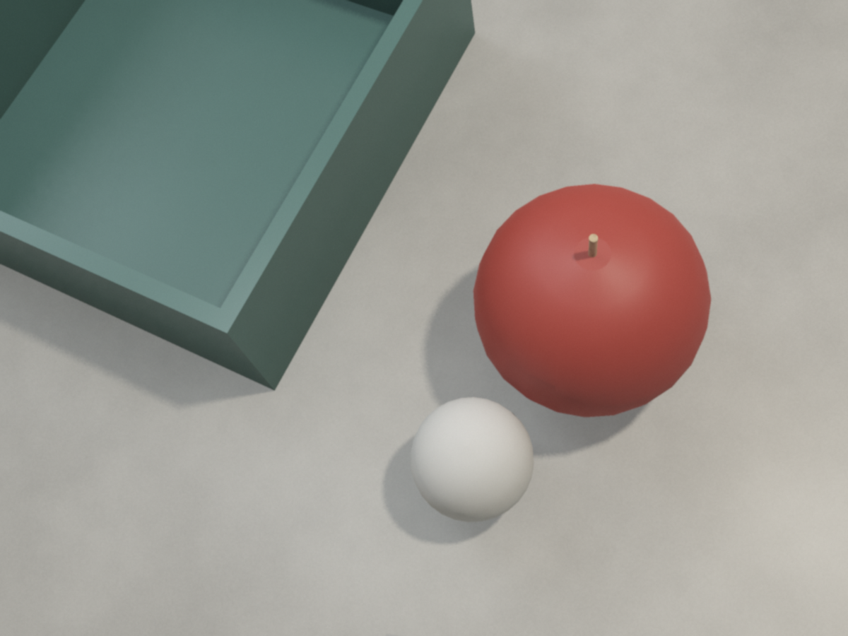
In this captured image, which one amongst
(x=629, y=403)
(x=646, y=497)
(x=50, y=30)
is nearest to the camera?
(x=629, y=403)

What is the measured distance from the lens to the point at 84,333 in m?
0.388

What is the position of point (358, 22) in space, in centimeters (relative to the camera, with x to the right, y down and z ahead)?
(-2.7, -12.2, 42.4)

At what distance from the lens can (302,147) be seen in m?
0.404

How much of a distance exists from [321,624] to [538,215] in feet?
0.494

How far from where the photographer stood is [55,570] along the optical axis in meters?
0.354

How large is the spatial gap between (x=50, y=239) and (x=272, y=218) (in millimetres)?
86

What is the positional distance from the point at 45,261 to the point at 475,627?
19.1cm

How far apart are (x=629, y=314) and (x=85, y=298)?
0.206 m

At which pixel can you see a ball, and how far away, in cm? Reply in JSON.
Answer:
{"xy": [472, 459], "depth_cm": 31.1}

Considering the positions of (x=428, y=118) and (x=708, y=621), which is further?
(x=428, y=118)

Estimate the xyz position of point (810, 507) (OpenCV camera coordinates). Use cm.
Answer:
(12.5, 6.1, 33.1)

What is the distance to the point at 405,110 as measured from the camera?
382mm

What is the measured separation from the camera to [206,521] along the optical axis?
1.162 ft

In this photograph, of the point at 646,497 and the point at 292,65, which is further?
the point at 292,65

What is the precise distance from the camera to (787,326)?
13.96 inches

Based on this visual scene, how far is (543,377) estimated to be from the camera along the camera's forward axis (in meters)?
0.307

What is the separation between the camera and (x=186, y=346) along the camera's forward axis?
0.373m
